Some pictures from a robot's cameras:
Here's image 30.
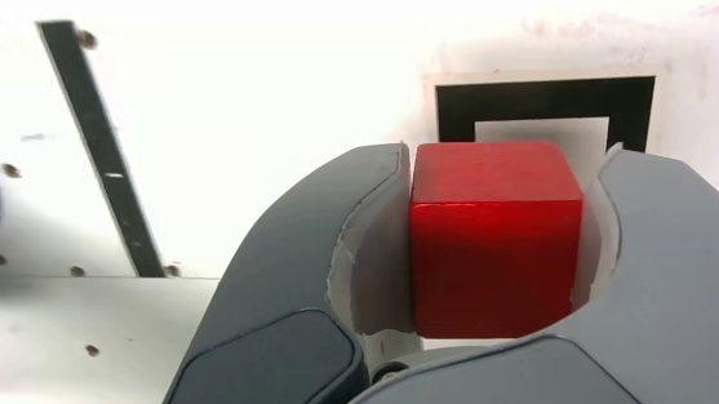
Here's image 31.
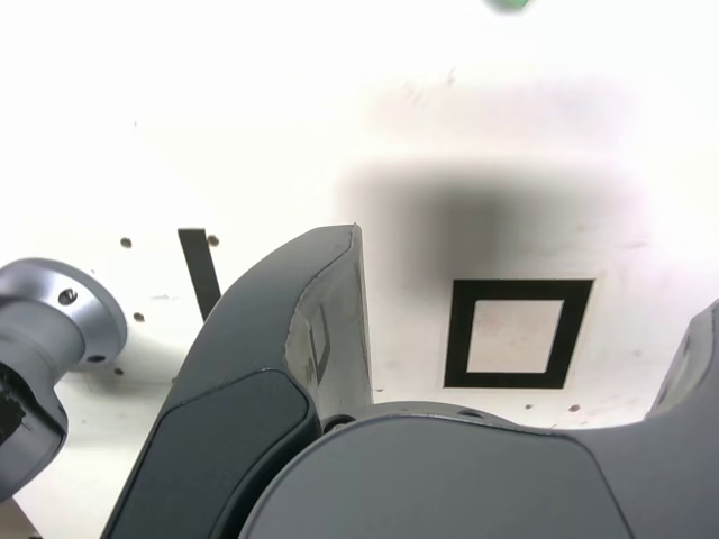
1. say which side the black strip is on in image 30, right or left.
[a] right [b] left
[b]
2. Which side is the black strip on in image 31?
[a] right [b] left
[a]
